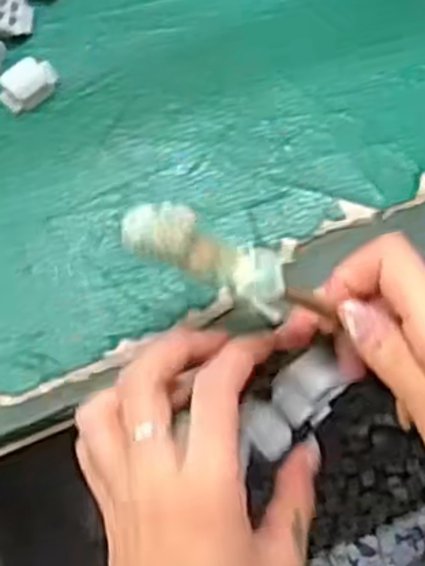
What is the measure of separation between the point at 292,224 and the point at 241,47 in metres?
0.093

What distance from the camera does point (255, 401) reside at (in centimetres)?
40.5

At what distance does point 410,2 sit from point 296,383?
193mm

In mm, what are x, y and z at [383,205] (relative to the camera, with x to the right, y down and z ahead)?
(76, -35, 390)

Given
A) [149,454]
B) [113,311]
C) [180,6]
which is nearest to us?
[149,454]

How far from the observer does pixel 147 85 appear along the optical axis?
411mm

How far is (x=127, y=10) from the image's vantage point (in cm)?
42.4

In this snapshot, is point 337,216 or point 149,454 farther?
point 337,216

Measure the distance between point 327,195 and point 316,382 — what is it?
8.2 centimetres

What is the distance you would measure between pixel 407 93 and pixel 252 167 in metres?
0.083

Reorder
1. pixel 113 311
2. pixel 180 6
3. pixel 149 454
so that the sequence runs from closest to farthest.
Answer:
pixel 149 454 → pixel 113 311 → pixel 180 6

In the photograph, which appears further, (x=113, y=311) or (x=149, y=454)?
(x=113, y=311)

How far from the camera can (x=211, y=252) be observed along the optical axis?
31.6cm

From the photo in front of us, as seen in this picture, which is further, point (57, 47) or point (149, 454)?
point (57, 47)

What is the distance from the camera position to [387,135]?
0.398 meters

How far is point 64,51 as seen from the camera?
0.420 metres

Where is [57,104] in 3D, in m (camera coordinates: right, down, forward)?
(-0.072, -0.084, 0.412)

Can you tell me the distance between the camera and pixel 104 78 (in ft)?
1.361

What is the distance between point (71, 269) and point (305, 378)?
11.2cm

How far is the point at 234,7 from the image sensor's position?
1.380 feet

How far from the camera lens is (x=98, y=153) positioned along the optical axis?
403 mm

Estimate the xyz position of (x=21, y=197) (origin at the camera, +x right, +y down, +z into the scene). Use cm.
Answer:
(-8.6, -3.9, 40.5)

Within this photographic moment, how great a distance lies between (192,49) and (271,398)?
167 millimetres
